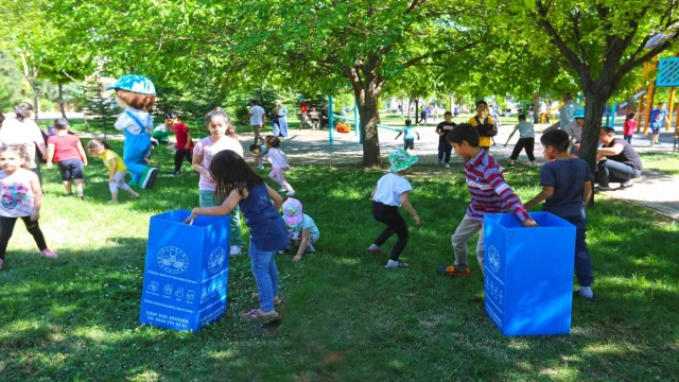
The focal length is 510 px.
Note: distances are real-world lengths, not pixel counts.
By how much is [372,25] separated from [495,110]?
3091 cm

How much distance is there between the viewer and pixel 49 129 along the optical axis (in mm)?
10828

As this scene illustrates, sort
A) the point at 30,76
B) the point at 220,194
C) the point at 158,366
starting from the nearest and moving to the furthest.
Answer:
1. the point at 158,366
2. the point at 220,194
3. the point at 30,76

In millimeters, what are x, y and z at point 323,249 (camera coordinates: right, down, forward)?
(-204, 730, 6301)

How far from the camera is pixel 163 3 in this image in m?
8.05

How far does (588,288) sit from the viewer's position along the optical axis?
4766 mm

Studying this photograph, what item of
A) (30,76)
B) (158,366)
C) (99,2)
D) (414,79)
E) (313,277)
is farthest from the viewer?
(30,76)

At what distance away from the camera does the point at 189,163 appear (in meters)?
13.8

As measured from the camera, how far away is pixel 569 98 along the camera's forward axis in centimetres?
1151

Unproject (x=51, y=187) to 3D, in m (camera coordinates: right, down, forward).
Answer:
(-5.88, -0.08, 10.38)

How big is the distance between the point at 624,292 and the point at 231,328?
12.2 ft

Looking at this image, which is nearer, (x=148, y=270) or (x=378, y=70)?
(x=148, y=270)

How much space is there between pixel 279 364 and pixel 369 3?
6.88 meters

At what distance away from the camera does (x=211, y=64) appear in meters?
10.4

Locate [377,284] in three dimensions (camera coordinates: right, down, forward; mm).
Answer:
(383, 956, 5176)

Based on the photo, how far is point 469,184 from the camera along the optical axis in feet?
16.0

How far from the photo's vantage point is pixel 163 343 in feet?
12.9

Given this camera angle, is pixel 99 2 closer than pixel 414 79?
Yes

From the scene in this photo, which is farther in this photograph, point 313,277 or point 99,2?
point 99,2

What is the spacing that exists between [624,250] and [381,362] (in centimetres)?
397

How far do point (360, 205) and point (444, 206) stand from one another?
138cm

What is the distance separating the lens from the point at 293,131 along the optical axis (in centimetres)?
2709

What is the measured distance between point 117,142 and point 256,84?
8501 millimetres
